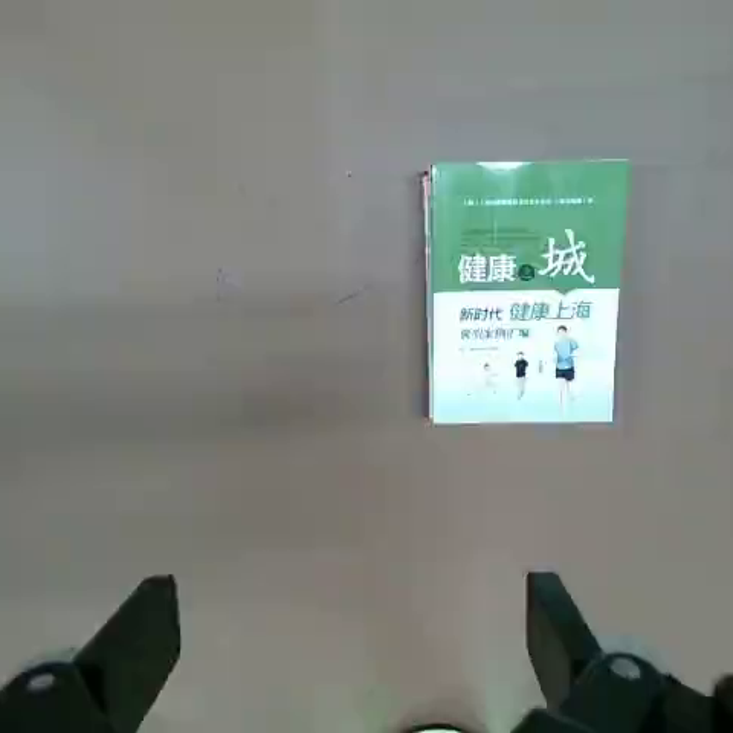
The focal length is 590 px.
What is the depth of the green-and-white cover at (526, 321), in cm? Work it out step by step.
Actual span ≈ 23.7 cm
Opposite edges: (526, 164), (526, 422)
Apparent span = 422 - 164 = 258 px
Distance from the camera = focal length · actual span / apparent span = 590 · 23.7 / 258 = 54.2 cm
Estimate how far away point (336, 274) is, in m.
0.578
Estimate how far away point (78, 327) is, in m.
0.589
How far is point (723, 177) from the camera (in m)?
0.559
